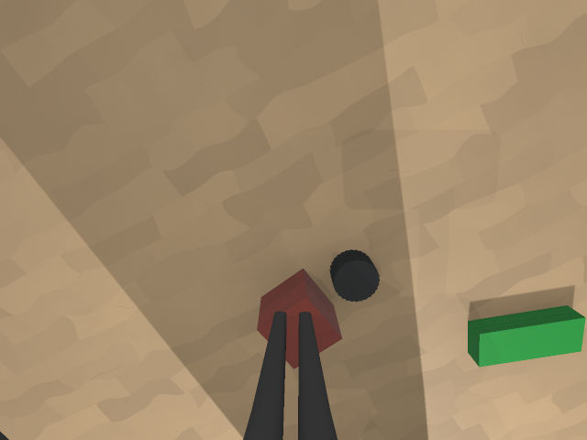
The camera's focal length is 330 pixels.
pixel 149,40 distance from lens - 6.8 in
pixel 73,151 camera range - 7.5 in
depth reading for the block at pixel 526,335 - 8.7 in
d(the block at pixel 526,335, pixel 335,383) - 5.4 in
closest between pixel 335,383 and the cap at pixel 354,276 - The cap at pixel 354,276
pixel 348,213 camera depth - 8.1 in
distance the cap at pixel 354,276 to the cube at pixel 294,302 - 1.6 in
